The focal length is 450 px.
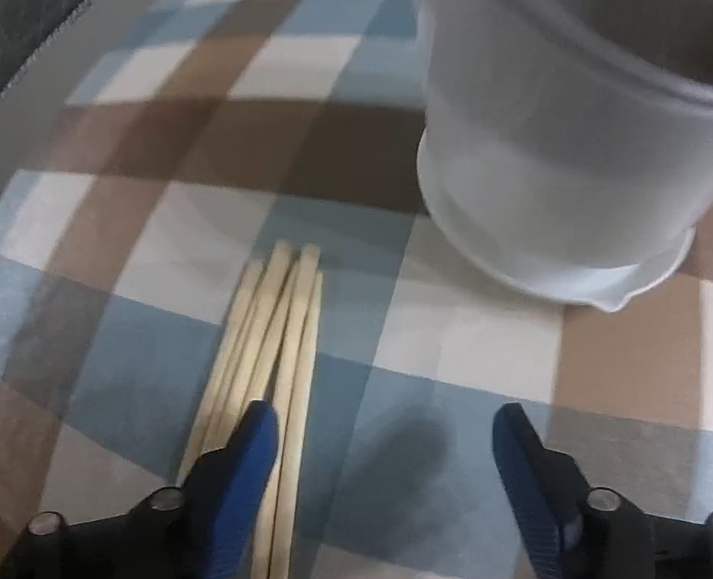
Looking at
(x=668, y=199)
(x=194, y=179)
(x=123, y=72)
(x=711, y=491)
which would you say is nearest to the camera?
(x=668, y=199)

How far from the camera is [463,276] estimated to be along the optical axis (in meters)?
0.165

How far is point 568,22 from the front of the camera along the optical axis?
0.197 feet

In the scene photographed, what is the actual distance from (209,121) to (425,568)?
23.6 centimetres

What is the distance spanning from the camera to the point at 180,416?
0.517 feet

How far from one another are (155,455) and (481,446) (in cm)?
12.1

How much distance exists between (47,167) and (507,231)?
0.293 meters

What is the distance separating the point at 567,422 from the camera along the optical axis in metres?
0.136

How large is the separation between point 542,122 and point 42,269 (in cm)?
24.8

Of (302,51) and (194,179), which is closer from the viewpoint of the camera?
(194,179)

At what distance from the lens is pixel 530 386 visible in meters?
0.143

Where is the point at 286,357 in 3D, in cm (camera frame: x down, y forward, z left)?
(2.4, 15.8, 2.5)

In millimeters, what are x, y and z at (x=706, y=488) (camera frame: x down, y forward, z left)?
(73, 113, -126)

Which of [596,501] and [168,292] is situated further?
[168,292]

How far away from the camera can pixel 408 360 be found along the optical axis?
0.506ft

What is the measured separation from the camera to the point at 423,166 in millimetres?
167

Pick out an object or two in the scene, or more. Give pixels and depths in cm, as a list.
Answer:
- checked tablecloth [449, 365]: 15.1 cm
- grey divided utensil holder [594, 155]: 8.3 cm

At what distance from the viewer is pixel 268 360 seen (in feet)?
0.524
